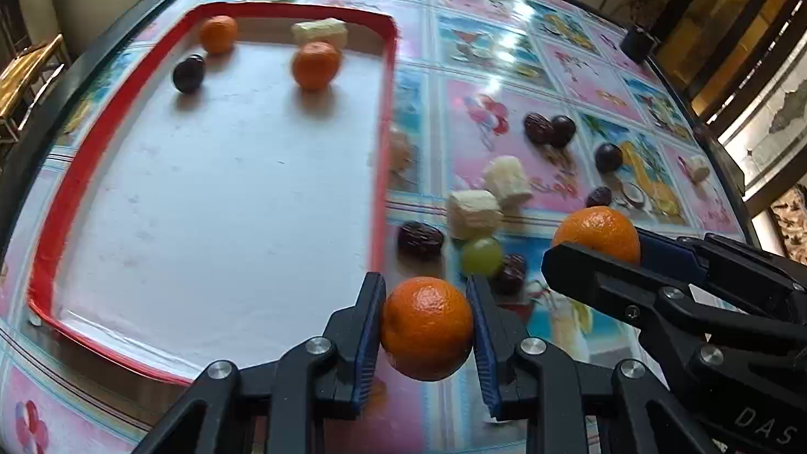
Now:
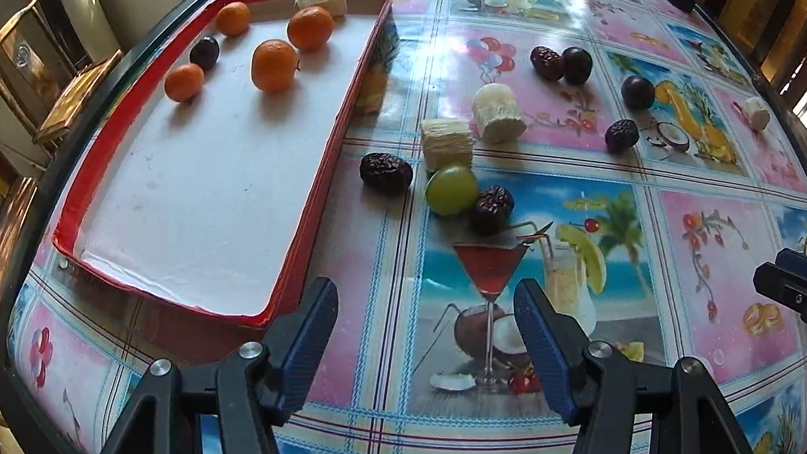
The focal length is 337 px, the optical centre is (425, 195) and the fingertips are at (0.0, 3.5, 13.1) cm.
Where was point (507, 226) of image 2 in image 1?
[522, 286]
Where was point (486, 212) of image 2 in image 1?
[514, 279]
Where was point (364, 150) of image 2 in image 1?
[390, 213]
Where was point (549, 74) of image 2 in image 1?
[538, 139]
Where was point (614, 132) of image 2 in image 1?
[594, 199]
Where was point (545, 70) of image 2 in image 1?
[536, 135]
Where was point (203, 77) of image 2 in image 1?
[187, 103]
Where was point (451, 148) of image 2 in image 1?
[483, 222]
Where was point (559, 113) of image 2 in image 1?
[548, 177]
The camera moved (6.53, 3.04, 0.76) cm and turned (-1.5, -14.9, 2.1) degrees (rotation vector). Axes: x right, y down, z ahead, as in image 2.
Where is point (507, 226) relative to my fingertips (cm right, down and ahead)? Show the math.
Match in image 1: (522, 286)
Lens distortion: small
With the camera's turn undone = (522, 286) rotated by (1.5, 14.9, -2.1) degrees = (630, 281)
Parallax in x = 630 - 507 = 123 px
Pixels from centre = 630 - 425 = 205 px
Depth = (focal length * move right - pixels from centre * move ahead) / parallax = (337 * 6.53 - 205 * 0.76) / 123 = (2200.61 - 155.8) / 123 = 2044.81 / 123 = 16.6 cm
Right of the camera = (x - centre x) * depth / focal length = (507 - 425) * 16.6 / 337 = 4.0 cm
Down from the camera = (y - centre y) * depth / focal length = (226 - 195) * 16.6 / 337 = 1.5 cm
From the fingertips = (right, down, depth) - fingertips = (4.0, 1.5, 16.6) - (0.0, 3.5, 13.1) = (4.0, -2.0, 3.5) cm
If I closed now, would that point be between the fingertips? no
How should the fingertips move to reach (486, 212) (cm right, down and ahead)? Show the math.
Match in image 1: (514, 279)
Lens distortion: small
With the camera's turn undone = (514, 279) rotated by (1.5, 14.9, -2.1) degrees = (620, 273)
Parallax in x = 620 - 486 = 134 px
Pixels from centre = 620 - 425 = 195 px
Depth = (focal length * move right - pixels from centre * move ahead) / parallax = (337 * 6.53 - 195 * 0.76) / 134 = (2200.61 - 148.2) / 134 = 2052.41 / 134 = 15.3 cm
Right of the camera = (x - centre x) * depth / focal length = (486 - 425) * 15.3 / 337 = 2.8 cm
Down from the camera = (y - centre y) * depth / focal length = (212 - 195) * 15.3 / 337 = 0.8 cm
From the fingertips = (right, down, depth) - fingertips = (2.8, 0.8, 15.3) - (0.0, 3.5, 13.1) = (2.8, -2.7, 2.2) cm
If I closed now, would that point be between the fingertips? no
